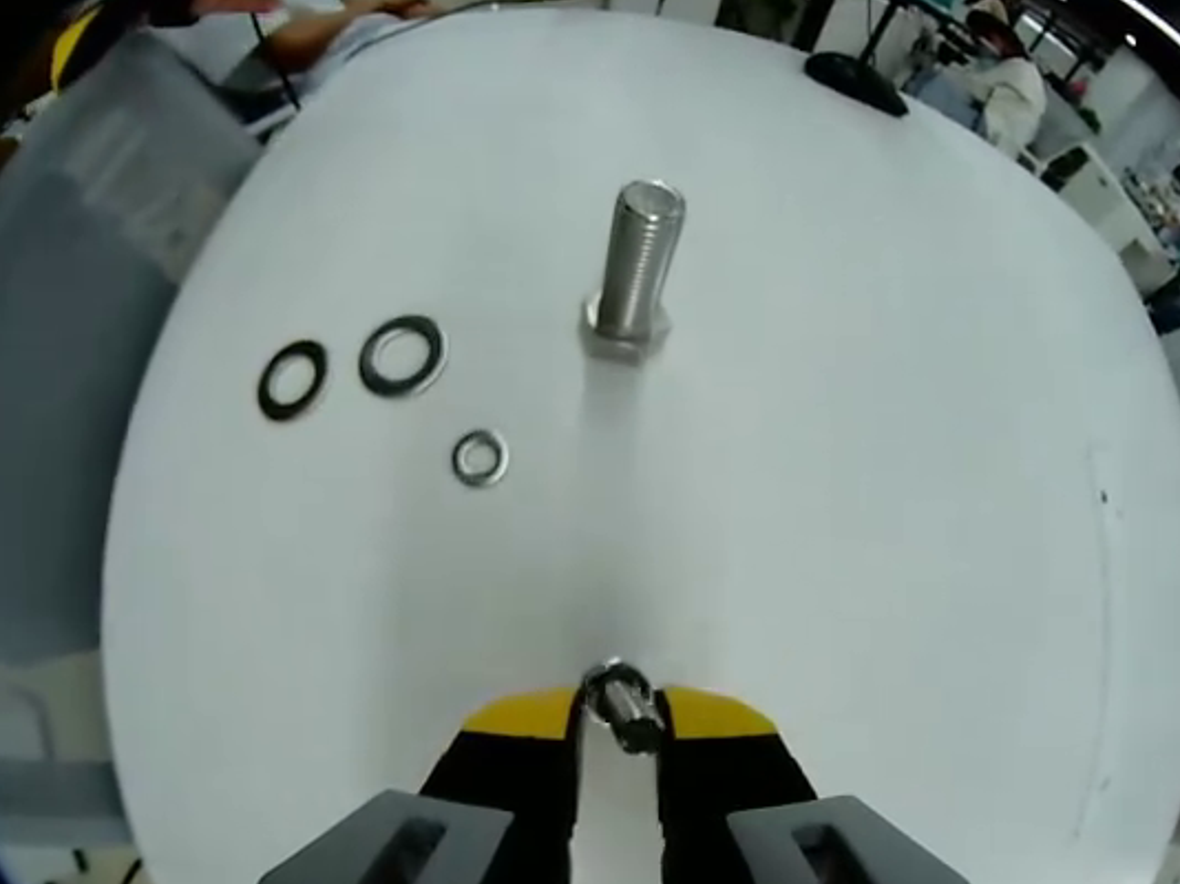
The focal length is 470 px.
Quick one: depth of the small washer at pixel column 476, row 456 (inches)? 5.9 inches
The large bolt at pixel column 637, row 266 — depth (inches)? 4.9 inches
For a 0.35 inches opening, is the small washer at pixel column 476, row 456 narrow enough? nope
